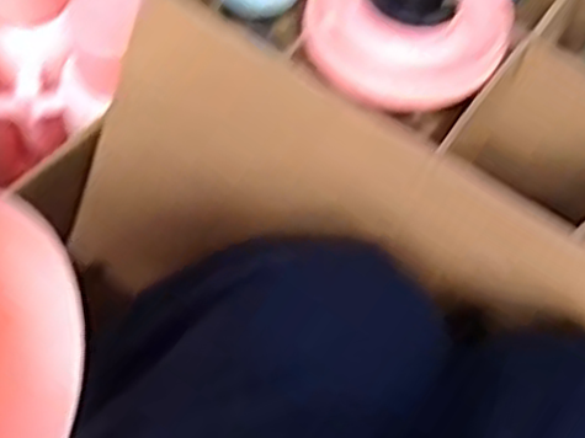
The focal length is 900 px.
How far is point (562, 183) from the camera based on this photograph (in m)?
0.65

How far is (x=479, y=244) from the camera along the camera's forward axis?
1.789 ft

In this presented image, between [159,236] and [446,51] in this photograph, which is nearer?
[446,51]

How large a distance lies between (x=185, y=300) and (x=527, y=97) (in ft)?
1.02

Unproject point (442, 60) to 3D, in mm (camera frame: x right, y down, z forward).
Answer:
(96, -101, 577)

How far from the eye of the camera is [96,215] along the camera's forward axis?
2.188ft

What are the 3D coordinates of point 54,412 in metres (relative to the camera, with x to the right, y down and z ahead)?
(-0.091, 0.074, 0.343)

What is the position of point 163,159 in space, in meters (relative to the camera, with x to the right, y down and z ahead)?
(-0.091, -0.042, 0.634)

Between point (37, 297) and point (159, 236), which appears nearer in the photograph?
point (37, 297)

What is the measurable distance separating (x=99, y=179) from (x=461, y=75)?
0.875 ft

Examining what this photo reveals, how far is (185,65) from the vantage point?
610 mm

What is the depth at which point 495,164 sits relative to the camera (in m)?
0.67

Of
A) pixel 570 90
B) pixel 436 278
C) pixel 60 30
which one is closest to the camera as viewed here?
pixel 436 278

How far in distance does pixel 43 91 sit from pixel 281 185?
1.062 feet

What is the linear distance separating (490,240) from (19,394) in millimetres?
308

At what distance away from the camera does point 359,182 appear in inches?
23.27

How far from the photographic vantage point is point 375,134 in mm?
586

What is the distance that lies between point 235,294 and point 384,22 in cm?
21.9

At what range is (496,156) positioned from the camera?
66.3cm

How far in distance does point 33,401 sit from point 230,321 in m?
0.14

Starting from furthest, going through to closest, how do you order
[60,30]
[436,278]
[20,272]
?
[60,30]
[436,278]
[20,272]

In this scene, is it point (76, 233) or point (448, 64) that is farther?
point (76, 233)

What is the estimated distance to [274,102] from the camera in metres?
0.60
